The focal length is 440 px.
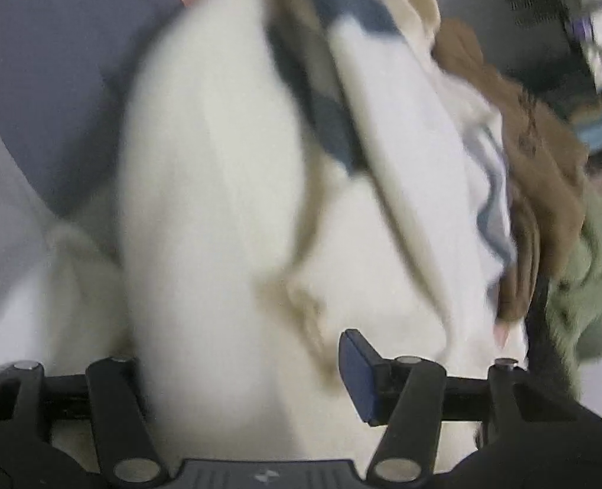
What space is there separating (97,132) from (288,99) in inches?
4.80

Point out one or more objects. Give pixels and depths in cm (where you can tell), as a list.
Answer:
- cream sweater (223,196)
- patchwork quilt (22,13): 14.0 cm
- brown garment (524,126): 65.1 cm

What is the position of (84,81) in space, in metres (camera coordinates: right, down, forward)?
(-0.093, -0.071, 0.168)

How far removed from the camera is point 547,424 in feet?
0.221

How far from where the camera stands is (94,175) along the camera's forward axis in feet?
0.535

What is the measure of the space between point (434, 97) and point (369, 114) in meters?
0.107

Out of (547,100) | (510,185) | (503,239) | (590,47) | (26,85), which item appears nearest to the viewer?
(26,85)

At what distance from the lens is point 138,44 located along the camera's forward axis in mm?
199

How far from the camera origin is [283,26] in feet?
0.861

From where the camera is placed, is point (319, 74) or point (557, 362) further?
point (557, 362)

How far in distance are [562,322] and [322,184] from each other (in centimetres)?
77.0

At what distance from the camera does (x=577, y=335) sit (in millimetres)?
799

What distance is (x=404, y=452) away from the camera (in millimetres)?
67

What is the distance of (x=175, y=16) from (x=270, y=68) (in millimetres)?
66

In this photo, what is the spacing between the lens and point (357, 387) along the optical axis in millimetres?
122

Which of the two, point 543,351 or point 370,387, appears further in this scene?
point 543,351

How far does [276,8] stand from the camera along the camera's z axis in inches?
10.20

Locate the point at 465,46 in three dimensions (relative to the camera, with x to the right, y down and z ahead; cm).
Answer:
(35.0, -41.1, 82.0)
